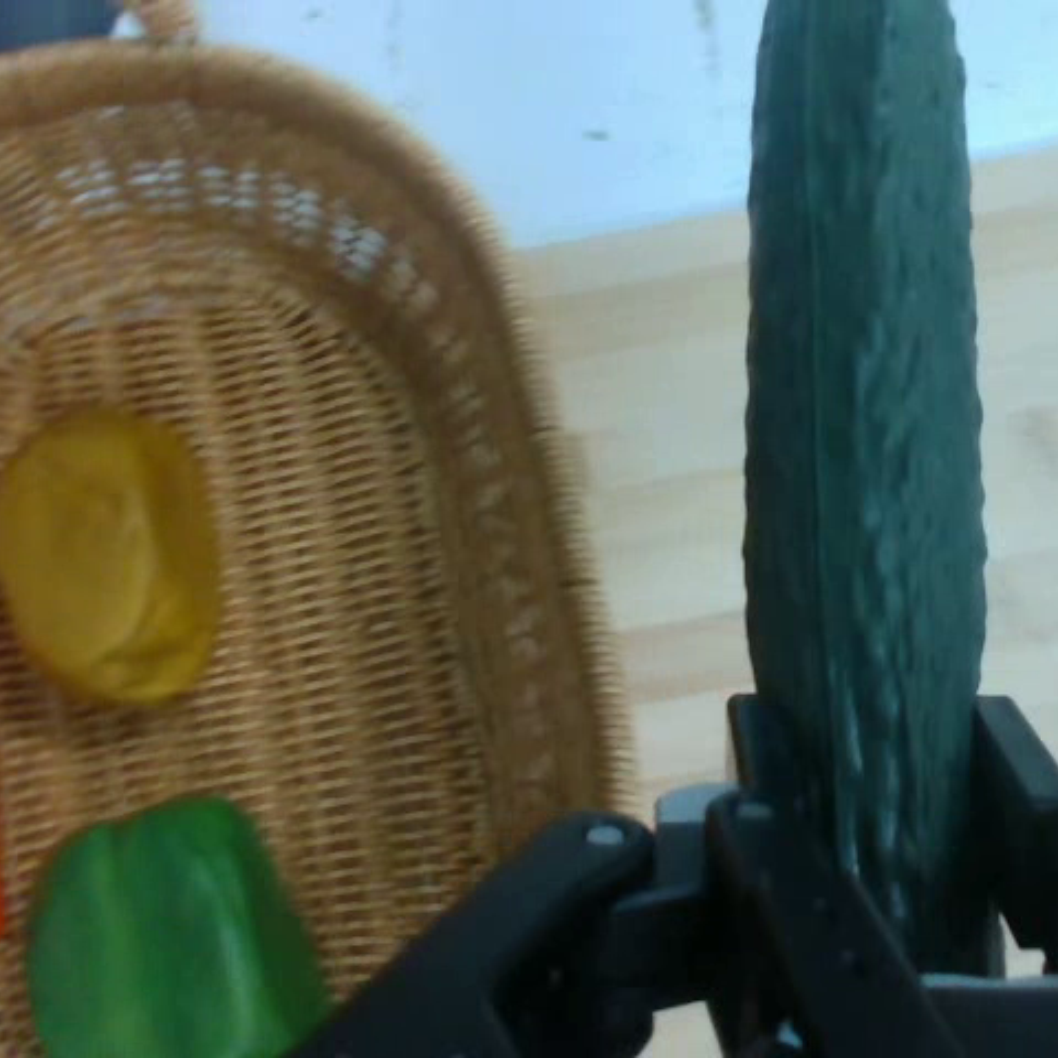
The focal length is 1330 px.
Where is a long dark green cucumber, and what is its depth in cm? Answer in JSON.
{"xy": [862, 439], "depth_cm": 15.7}
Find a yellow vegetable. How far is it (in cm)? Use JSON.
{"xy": [109, 554], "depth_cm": 37.0}
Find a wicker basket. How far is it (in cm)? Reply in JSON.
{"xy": [411, 439], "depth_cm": 43.2}
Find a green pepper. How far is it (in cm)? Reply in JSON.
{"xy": [159, 937], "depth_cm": 33.3}
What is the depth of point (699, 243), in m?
0.455
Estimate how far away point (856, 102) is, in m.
0.162
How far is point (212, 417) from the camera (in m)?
0.437
